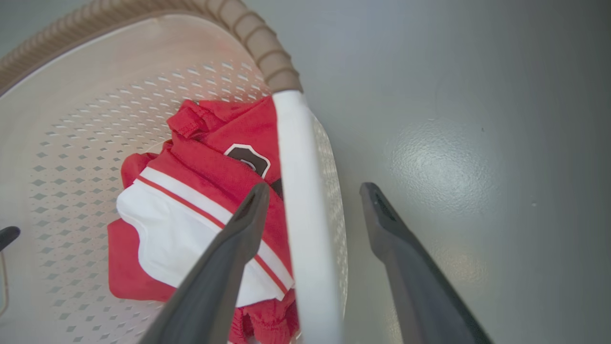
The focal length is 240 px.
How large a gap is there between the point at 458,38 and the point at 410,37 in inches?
1.36

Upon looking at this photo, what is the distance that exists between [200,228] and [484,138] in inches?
8.60

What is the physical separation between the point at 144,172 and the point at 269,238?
0.11m

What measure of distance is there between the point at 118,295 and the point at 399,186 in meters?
0.27

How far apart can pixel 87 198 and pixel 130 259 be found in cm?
7.3

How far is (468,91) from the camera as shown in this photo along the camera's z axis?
0.17 meters

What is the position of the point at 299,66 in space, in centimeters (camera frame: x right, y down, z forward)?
(-0.5, -9.7, 21.6)

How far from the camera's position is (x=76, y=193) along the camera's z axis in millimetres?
202

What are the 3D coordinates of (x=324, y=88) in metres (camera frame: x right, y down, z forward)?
(0.017, -0.074, 0.209)

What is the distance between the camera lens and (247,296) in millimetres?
158

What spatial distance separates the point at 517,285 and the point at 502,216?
53 mm

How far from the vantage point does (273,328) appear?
0.530ft

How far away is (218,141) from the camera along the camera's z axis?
0.18 m

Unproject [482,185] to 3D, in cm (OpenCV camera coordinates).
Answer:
(13.4, 1.1, 17.2)

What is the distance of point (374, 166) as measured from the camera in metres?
0.20

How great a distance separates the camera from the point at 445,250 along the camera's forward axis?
0.597 feet

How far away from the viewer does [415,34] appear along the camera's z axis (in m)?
0.19

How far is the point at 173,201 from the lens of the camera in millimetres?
170
